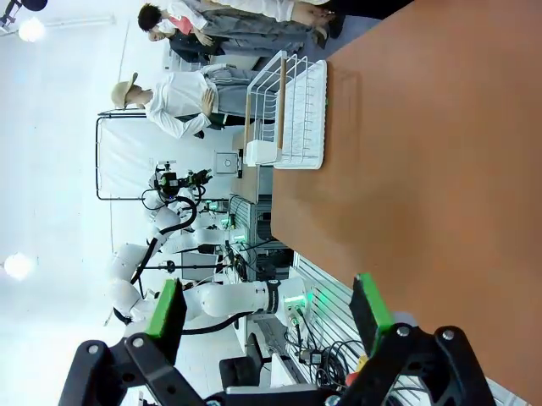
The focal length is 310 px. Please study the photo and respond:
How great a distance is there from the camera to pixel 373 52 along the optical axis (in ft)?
1.961

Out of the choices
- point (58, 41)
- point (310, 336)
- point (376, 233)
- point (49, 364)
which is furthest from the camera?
point (58, 41)

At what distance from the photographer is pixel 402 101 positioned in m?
0.516

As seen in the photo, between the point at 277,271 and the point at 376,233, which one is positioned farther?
the point at 277,271

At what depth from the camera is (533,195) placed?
27.1cm

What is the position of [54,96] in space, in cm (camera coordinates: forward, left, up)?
(276.7, 252.9, 131.9)

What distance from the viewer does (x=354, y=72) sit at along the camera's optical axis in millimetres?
682

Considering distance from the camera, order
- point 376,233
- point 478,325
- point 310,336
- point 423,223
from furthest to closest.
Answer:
1. point 310,336
2. point 376,233
3. point 423,223
4. point 478,325

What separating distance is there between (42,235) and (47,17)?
9.089 ft

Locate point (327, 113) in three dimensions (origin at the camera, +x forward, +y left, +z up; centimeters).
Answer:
(83.2, -15.8, 27.0)

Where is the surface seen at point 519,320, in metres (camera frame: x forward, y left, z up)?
(0.271, -0.307, -0.139)

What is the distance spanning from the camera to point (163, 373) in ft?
0.259

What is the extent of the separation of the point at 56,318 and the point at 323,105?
155.68 inches

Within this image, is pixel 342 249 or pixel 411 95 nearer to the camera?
pixel 411 95

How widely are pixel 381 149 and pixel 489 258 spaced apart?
1.056 ft

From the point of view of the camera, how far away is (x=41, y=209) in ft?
9.401

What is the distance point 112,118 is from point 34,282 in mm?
2224

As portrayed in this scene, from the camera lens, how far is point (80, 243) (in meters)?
3.055

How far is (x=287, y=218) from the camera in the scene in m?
1.125

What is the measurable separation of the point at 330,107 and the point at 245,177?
6.225 ft

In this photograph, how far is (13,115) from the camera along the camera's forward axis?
8.589 ft

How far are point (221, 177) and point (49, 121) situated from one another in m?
2.188

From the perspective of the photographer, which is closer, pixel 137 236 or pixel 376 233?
pixel 376 233
